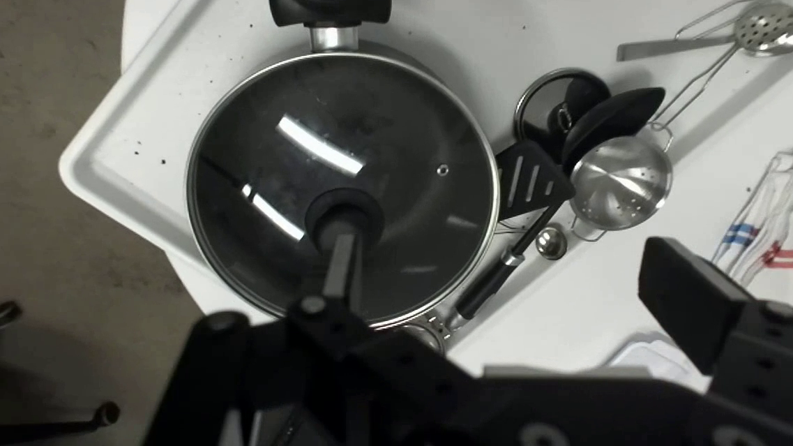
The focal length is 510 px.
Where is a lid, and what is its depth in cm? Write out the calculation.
Position in the image: (341, 134)
Opposite edges: (189, 169), (496, 203)
Apparent size = √((496 - 189)² + (203 - 169)²) = 309 px
Actual size ≈ 25.1 cm
Distance = focal length × actual size / apparent size = 510 × 25.1 / 309 = 41.4 cm
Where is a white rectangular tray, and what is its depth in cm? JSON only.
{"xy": [515, 10], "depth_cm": 46.2}
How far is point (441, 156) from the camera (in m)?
0.44
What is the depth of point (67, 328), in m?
1.45
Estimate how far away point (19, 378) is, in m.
1.51
